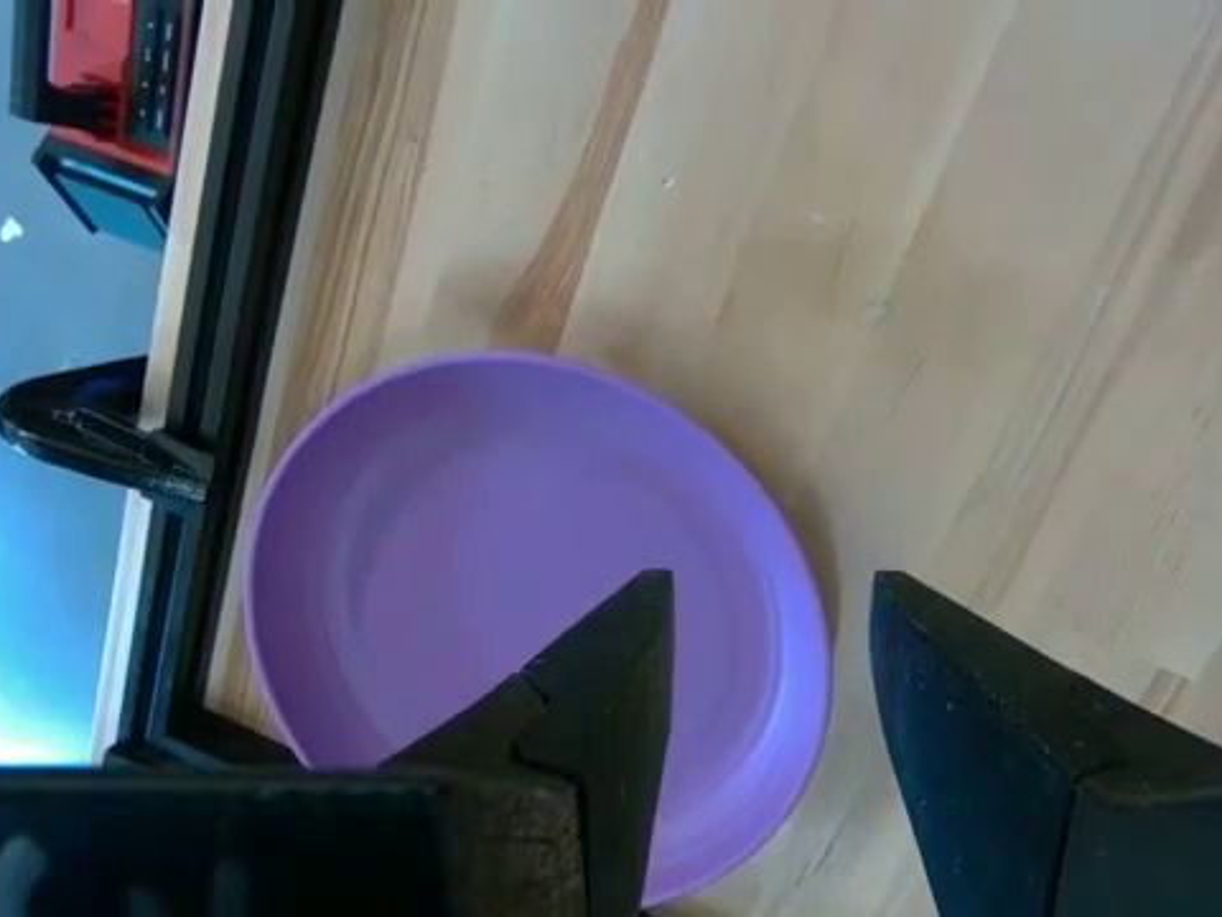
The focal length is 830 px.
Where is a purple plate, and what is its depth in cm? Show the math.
Position in the image: (500, 587)
Edges: (266, 489), (826, 721)
Span in the image = √((826 − 266)² + (721 − 489)²) = 606 px
Physical span ≈ 19.3 cm
Distance = focal length × physical span ÷ span in the image = 830 × 19.3 ÷ 606 = 26.4 cm
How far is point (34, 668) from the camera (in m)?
1.562
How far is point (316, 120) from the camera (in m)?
0.255
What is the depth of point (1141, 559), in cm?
24.6
